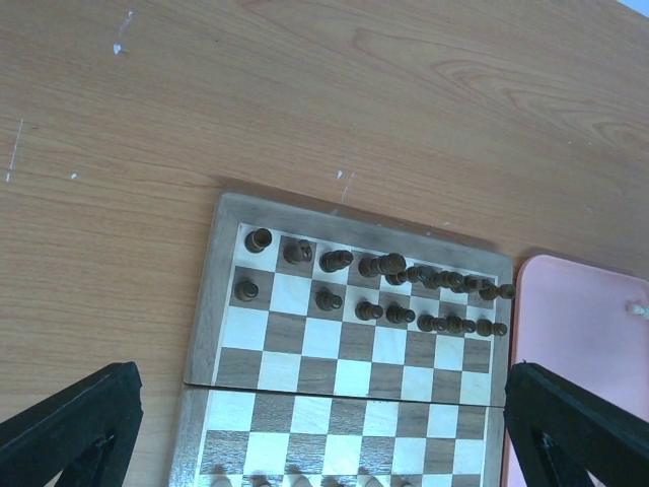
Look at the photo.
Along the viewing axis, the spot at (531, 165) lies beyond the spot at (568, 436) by 37.3 cm.
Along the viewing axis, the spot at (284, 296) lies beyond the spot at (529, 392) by 22.4 cm.
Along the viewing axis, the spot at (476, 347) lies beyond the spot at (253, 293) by 7.1 cm.
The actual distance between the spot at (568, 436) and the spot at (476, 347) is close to 31.3 cm.
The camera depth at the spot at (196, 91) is 32.6 cm.
